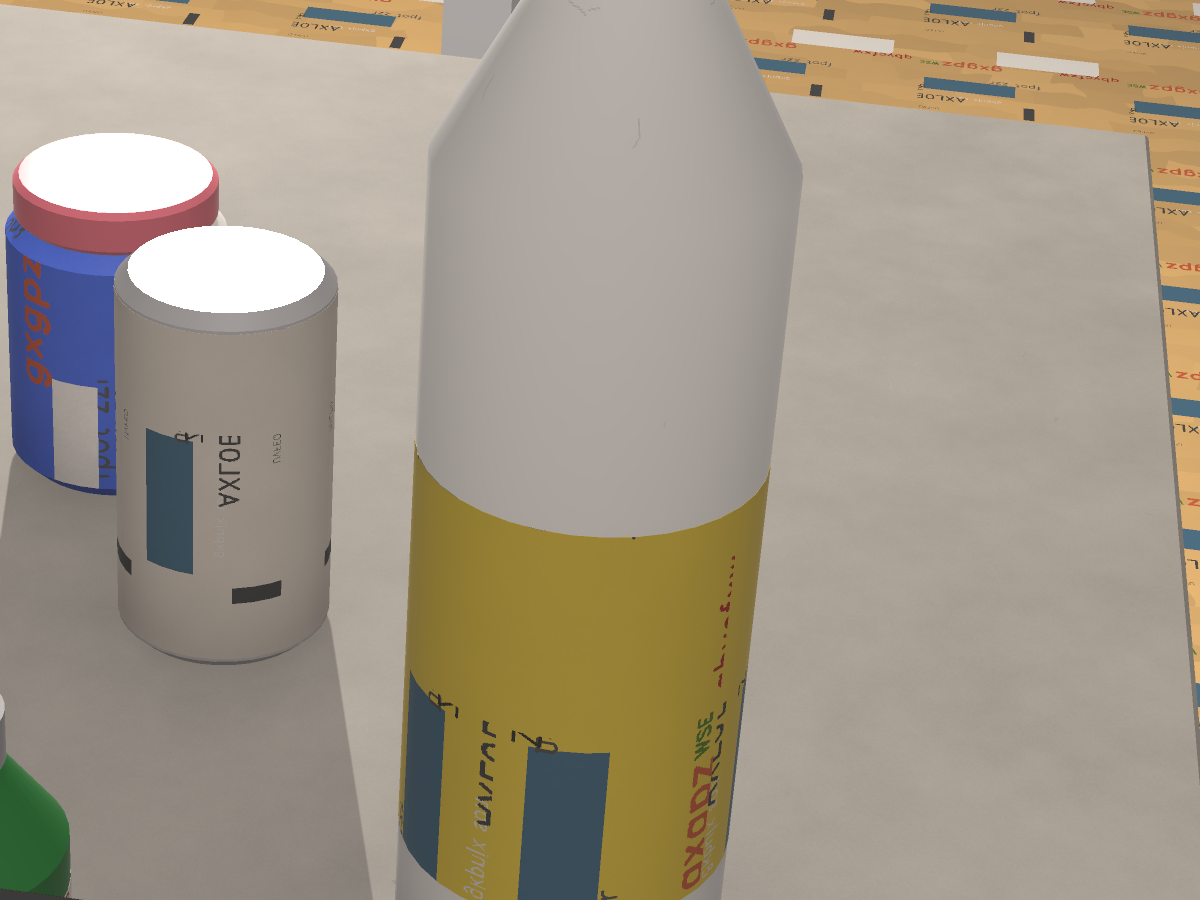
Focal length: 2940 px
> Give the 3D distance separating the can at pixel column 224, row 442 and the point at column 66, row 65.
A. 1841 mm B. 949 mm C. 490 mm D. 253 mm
C.
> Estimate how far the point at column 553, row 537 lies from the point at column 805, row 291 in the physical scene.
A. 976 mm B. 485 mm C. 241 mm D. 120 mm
B.
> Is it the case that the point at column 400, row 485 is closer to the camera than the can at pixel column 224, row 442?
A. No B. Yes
A.
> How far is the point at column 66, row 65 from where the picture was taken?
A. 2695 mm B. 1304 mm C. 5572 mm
B.
